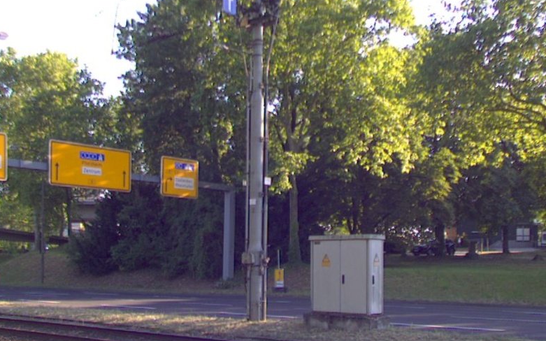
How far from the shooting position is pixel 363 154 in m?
43.1

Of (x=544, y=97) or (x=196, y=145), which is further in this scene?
(x=196, y=145)

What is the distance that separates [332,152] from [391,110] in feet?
29.2

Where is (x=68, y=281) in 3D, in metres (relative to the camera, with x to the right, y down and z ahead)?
(-15.40, 8.08, 51.17)

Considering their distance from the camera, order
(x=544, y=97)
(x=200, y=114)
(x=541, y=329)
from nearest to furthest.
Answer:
1. (x=541, y=329)
2. (x=544, y=97)
3. (x=200, y=114)

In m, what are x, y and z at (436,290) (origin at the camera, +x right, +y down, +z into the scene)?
(7.52, 5.38, 32.05)

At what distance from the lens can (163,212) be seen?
4825cm

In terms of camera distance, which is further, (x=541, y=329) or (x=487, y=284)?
(x=487, y=284)

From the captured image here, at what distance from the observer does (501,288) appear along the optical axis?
1210 inches

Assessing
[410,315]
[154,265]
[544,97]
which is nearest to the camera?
[410,315]

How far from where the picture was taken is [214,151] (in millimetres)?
51043

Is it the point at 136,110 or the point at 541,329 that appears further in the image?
the point at 136,110

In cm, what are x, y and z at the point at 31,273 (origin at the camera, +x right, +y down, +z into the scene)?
(-2008, 830, 5679)

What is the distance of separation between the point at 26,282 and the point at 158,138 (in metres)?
18.0

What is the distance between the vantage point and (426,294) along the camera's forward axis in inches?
1243

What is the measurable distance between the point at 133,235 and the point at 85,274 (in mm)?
5257

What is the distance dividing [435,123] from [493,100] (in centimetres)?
387

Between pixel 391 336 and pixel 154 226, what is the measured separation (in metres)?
37.8

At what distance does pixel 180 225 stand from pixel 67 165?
14.3 m

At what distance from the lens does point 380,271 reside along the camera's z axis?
13.0 metres

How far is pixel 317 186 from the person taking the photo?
163 ft

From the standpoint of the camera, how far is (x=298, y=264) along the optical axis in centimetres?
4015

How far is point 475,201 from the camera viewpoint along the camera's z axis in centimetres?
5471
